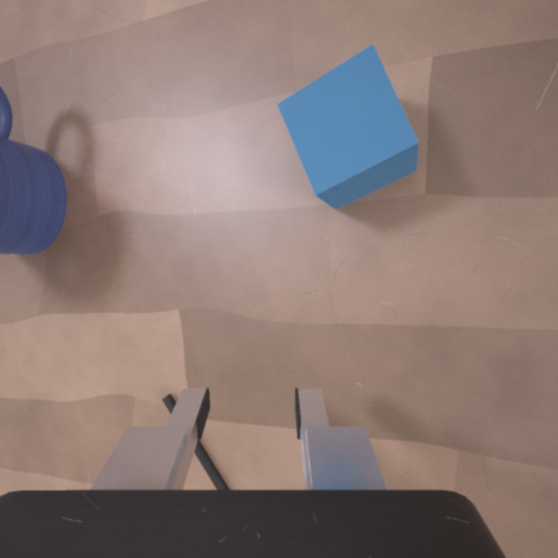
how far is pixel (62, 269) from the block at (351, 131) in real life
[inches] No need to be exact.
About 8 inches.
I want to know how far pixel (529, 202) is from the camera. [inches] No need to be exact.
Looks like 6 inches.
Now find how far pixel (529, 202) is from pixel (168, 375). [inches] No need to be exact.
About 8 inches, straight-line.
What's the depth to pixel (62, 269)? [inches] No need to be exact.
I'd say 9 inches.
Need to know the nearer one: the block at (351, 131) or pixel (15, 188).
The block at (351, 131), I think.
